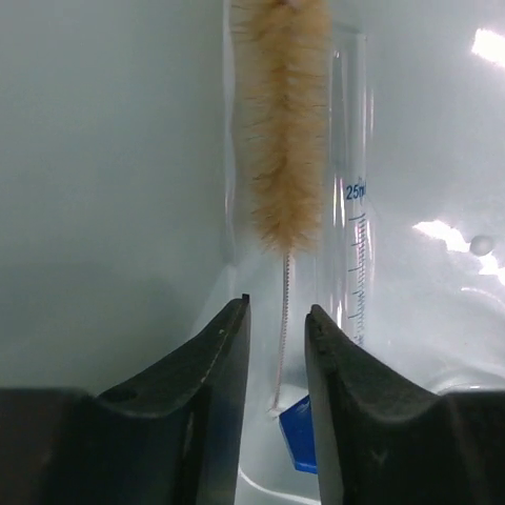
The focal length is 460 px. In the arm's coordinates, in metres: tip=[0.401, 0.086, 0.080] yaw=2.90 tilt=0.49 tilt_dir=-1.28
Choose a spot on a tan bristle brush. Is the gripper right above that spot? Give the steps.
Tan bristle brush: pixel (282, 26)
Spot straight below the gripper: (307, 249)
Error right in the image ≈ -0.001 m
Error up in the image ≈ 0.084 m
Image right, in the arm's axes = (cos(yaw), sin(yaw)) = (cos(2.90), sin(2.90)) = (-0.971, 0.239)
Image up, in the arm's axes = (-sin(yaw), cos(yaw)) = (-0.239, -0.971)
Move = error right * image right + error up * image up = -0.001 * (-0.971, 0.239) + 0.084 * (-0.239, -0.971) = (-0.019, -0.082) m
New position = tip + move = (0.401, 0.086) + (-0.019, -0.082) = (0.382, 0.004) m
Distance to move = sqrt((-0.019)^2 + (-0.082)^2) = 0.084 m
Lined up (within 0.02 m)? 0.084 >= 0.02, so no
